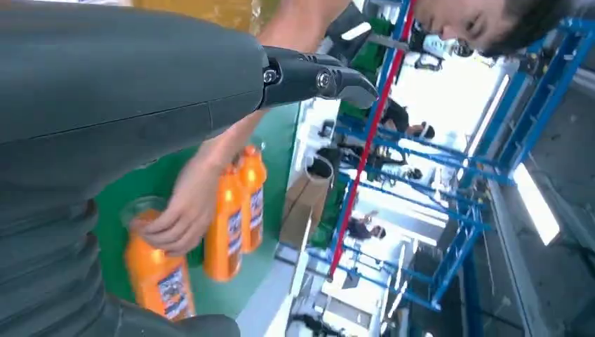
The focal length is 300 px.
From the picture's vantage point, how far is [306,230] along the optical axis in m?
1.033

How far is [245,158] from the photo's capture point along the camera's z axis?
590 millimetres

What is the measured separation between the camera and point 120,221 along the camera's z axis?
38.5cm

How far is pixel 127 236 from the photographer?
403mm
